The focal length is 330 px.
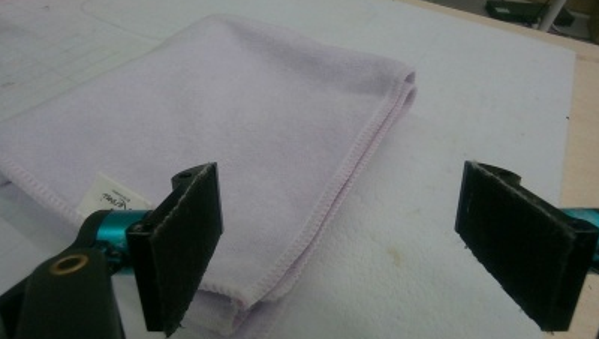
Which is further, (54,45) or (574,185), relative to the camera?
(54,45)

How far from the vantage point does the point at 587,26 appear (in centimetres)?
174.3

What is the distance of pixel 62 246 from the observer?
168 millimetres

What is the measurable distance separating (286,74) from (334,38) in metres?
0.090

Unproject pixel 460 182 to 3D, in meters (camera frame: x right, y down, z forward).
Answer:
(0.101, 0.008, 0.202)

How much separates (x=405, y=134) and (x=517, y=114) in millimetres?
97

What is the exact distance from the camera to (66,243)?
6.65 inches

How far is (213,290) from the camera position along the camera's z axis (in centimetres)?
12.7

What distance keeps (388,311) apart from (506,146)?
15.2cm

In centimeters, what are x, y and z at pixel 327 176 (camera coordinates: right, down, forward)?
(1.7, 0.4, 19.7)

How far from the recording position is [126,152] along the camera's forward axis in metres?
0.199

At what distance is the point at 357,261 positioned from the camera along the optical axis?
0.166 m

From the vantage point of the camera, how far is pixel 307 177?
19.9 centimetres

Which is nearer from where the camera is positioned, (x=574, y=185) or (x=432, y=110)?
(x=574, y=185)

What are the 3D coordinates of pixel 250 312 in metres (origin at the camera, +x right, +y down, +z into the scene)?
(-0.022, 0.065, 0.149)

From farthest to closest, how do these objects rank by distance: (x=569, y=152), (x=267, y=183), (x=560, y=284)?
(x=569, y=152), (x=267, y=183), (x=560, y=284)

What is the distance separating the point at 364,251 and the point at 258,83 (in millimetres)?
153

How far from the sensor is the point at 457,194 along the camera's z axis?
0.195 metres

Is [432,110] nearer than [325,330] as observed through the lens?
No

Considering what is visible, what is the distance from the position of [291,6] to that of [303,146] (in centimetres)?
22.3

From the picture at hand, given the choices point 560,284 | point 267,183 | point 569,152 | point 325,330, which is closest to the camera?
point 560,284

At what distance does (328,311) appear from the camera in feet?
0.492

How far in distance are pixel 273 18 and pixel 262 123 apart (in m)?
0.170
